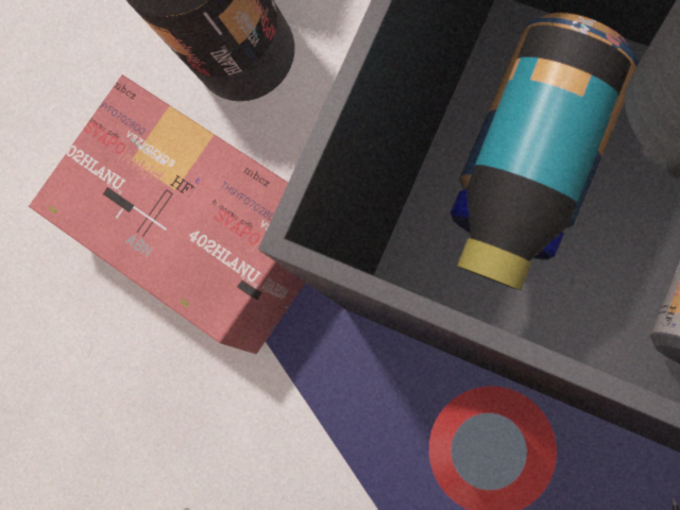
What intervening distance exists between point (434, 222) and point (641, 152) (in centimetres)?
11.4

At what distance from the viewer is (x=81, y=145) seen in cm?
49.2

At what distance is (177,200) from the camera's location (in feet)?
1.564

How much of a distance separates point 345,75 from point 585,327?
0.206 metres

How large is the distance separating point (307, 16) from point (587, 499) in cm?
30.6

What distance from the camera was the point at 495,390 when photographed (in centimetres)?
41.4

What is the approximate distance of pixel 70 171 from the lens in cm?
49.1

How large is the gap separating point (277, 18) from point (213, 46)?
0.177ft

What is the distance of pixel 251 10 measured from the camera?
18.71 inches

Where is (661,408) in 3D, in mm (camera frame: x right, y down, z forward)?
(107, 51, 315)

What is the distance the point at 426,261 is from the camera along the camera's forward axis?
509 mm

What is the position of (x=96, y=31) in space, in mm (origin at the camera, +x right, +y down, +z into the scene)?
(-145, -133, 580)

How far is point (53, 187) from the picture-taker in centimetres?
49.1

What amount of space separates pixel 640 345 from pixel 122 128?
0.283 metres

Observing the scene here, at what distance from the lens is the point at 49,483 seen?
53.3 centimetres

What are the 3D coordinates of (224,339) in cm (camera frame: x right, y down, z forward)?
(-5.5, 4.0, 46.2)

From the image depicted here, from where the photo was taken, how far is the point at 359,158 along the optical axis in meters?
0.403
